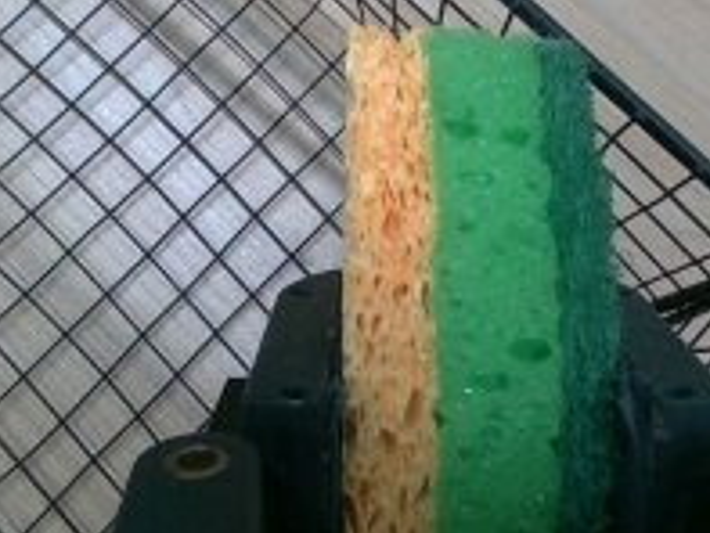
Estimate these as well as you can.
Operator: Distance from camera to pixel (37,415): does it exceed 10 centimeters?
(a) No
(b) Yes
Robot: (b)
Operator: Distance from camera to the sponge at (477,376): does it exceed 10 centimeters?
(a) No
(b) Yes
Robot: (a)
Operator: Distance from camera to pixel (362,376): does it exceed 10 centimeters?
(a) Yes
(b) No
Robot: (b)
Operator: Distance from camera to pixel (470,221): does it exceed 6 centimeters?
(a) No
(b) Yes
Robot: (b)
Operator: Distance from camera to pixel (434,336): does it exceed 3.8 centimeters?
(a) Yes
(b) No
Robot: (a)
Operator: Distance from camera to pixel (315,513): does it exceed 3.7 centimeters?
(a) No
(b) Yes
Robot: (b)
